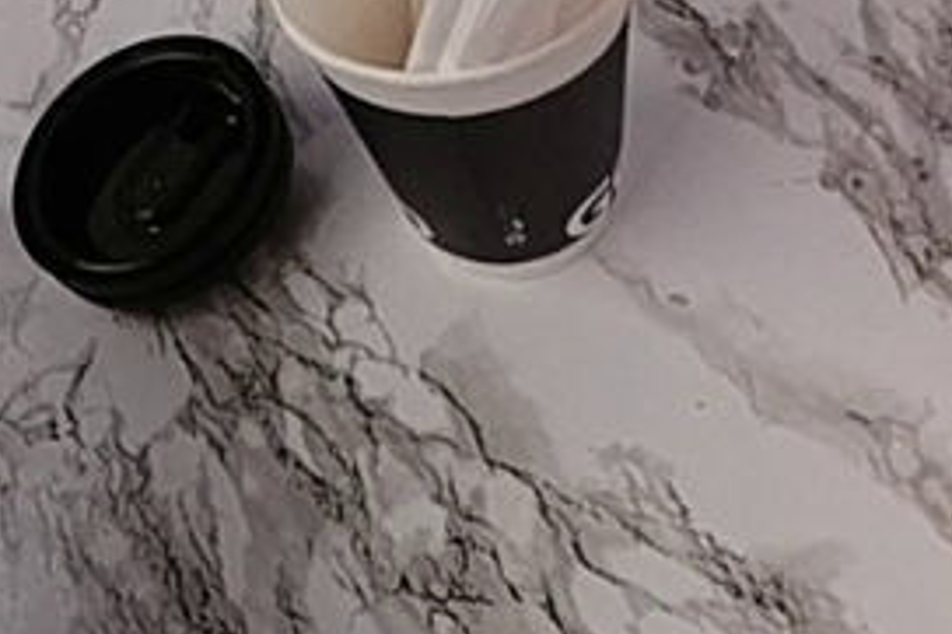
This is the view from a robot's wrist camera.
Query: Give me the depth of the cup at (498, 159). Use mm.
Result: The camera is 285 mm from the cup at (498, 159).
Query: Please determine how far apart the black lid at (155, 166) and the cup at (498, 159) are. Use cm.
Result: About 13.8 cm, straight-line.
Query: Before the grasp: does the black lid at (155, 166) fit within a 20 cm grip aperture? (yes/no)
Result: yes
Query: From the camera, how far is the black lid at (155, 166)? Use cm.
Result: 37.5 cm or so.
